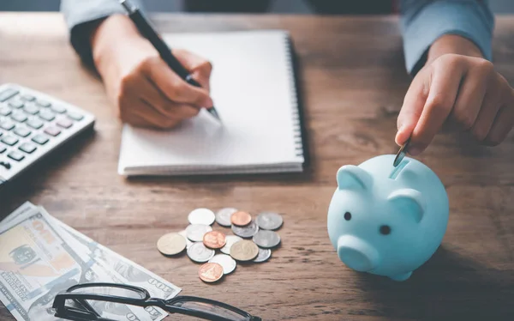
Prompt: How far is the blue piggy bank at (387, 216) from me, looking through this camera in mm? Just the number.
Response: 613

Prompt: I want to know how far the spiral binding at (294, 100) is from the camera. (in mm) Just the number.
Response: 858

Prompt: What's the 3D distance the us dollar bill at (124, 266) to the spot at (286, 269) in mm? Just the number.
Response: 138

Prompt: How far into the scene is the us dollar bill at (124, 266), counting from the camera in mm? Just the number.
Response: 682

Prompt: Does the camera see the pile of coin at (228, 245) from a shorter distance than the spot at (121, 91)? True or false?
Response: True.

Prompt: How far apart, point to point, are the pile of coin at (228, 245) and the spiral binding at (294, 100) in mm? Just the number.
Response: 219

